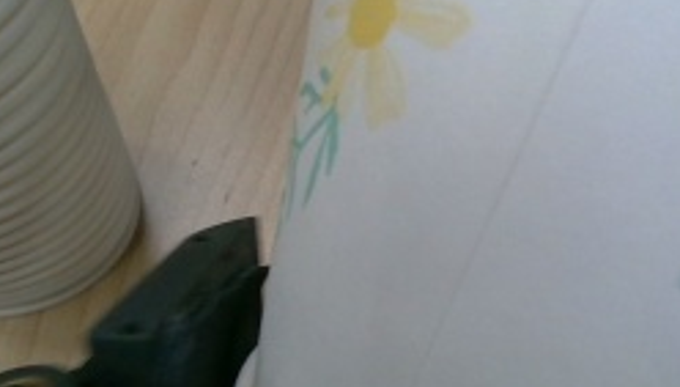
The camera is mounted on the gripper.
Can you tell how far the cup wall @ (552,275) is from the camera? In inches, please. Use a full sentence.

Along the camera's viewing axis, the cup wall @ (552,275) is 2.1in out.

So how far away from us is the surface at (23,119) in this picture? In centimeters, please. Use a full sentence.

The surface at (23,119) sits 13.3cm from the camera.

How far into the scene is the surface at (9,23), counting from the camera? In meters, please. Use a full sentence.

Along the camera's viewing axis, the surface at (9,23) is 0.121m out.

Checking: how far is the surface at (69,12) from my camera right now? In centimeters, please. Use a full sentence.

The camera is separated from the surface at (69,12) by 14.0cm.

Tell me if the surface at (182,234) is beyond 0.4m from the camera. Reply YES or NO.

NO.

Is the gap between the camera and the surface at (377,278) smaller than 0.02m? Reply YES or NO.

NO.

